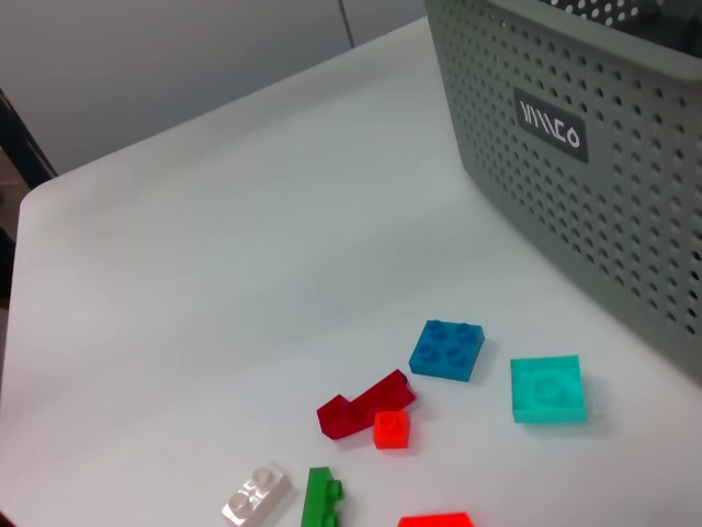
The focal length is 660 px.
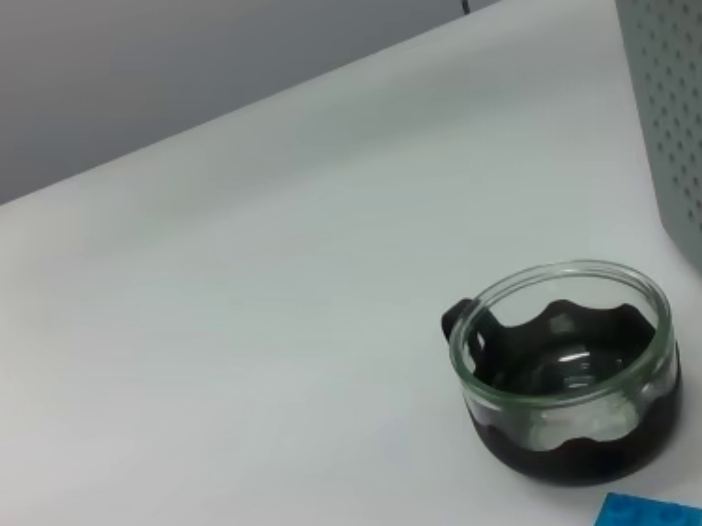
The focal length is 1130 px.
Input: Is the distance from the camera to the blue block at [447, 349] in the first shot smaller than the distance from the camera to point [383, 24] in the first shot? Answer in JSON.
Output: {"answer": true}
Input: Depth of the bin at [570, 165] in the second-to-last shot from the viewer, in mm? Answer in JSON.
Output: {"answer_mm": 301}
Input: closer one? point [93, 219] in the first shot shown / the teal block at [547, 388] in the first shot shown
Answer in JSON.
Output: {"answer": "teal block at [547, 388] in the first shot shown"}
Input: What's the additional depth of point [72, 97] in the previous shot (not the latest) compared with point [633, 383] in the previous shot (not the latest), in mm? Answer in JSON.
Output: {"answer_mm": 463}
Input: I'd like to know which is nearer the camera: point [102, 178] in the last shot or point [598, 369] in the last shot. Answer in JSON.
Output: {"answer": "point [598, 369] in the last shot"}
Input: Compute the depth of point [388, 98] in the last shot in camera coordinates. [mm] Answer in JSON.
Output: {"answer_mm": 670}
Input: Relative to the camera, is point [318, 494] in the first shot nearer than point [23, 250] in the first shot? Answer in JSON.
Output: {"answer": true}
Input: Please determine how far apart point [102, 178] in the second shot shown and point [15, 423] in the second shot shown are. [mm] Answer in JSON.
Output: {"answer_mm": 218}
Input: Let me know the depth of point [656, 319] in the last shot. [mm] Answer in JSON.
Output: {"answer_mm": 386}
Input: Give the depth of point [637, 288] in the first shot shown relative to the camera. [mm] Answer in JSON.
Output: {"answer_mm": 298}
